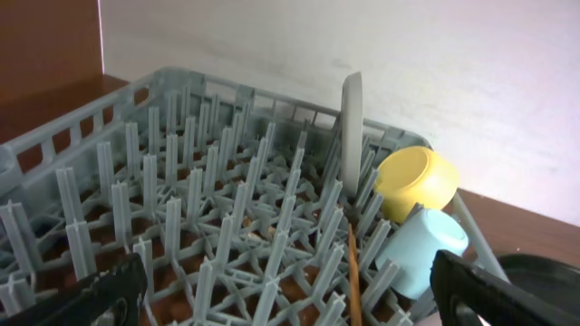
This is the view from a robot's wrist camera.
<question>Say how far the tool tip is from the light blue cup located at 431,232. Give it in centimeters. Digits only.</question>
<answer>25.7</answer>
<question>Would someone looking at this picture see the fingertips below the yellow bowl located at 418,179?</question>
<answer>yes</answer>
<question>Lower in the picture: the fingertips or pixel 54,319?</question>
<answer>pixel 54,319</answer>
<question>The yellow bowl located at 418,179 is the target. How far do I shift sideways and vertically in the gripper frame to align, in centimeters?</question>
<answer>16.7 to the right, 11.6 down</answer>
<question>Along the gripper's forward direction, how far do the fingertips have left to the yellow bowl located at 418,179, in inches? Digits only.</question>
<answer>10.5</answer>
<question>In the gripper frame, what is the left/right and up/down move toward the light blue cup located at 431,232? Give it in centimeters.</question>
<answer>14.6 to the right, 12.5 down</answer>
